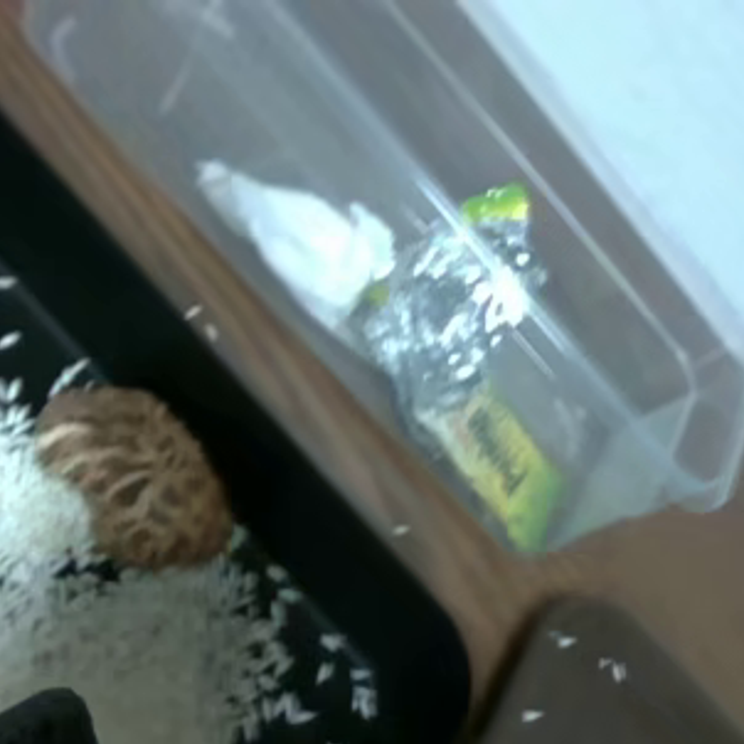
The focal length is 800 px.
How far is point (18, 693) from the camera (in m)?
0.203
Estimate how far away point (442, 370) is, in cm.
32.8
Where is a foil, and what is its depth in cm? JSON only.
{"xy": [464, 279], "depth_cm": 33.6}
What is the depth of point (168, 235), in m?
0.301
